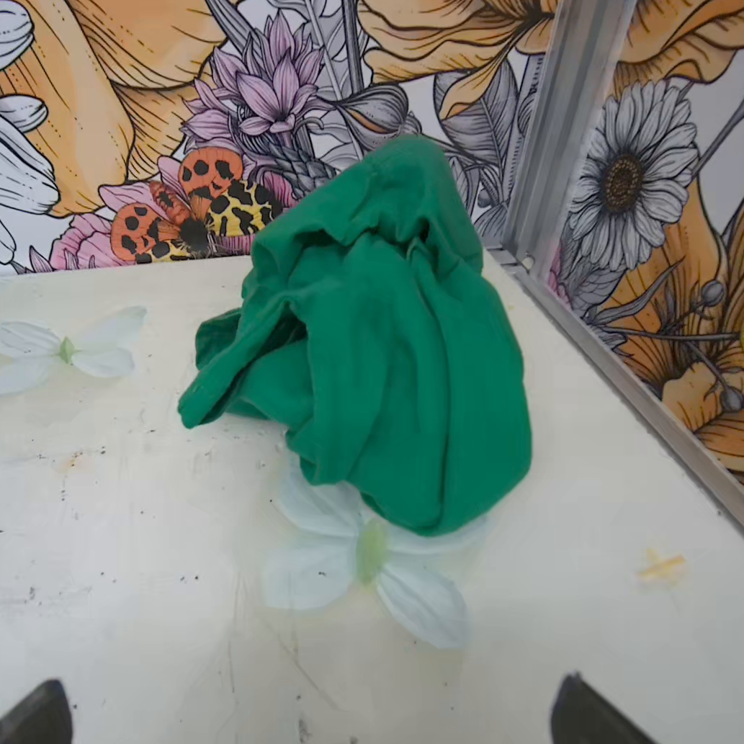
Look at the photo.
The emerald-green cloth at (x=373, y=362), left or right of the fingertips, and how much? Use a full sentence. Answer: The arm's lateral step to align the jaws with the emerald-green cloth at (x=373, y=362) is 0.026 m right.
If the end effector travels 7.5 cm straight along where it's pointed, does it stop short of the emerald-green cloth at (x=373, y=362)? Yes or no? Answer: Yes.
